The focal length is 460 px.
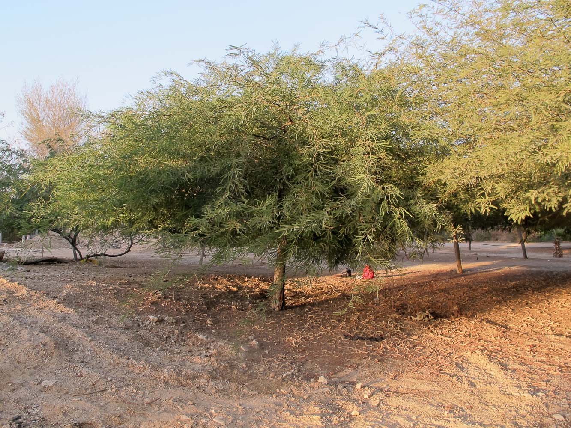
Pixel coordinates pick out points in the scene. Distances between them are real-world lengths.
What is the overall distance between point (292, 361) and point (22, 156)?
1105 cm

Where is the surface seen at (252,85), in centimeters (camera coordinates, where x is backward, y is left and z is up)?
(-568, 41, 158)

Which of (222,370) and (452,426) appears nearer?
(452,426)

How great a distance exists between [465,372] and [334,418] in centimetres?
235

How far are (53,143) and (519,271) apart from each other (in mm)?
15959

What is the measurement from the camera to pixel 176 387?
4.73m

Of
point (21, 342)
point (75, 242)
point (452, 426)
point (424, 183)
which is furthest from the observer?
point (75, 242)

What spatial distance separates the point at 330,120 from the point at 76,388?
154 inches

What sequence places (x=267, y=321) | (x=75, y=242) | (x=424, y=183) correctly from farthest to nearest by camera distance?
(x=75, y=242), (x=267, y=321), (x=424, y=183)

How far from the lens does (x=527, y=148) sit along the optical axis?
4543mm

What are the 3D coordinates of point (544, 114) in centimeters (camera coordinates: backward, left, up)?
(-438, -246, 94)

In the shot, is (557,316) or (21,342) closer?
(21,342)

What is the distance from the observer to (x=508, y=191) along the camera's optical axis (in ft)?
18.6

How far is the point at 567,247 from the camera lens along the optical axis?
3359 cm

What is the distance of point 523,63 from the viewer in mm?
4840

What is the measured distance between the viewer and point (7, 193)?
741 centimetres

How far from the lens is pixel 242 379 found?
519cm

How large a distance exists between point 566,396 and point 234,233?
421cm

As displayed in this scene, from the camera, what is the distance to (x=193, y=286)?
9.59 m

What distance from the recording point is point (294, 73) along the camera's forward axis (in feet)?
20.6

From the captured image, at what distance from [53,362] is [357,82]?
5168 mm

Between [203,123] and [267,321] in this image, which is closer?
[203,123]

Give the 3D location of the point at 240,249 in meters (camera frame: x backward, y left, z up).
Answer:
(-5.62, 0.54, -0.44)
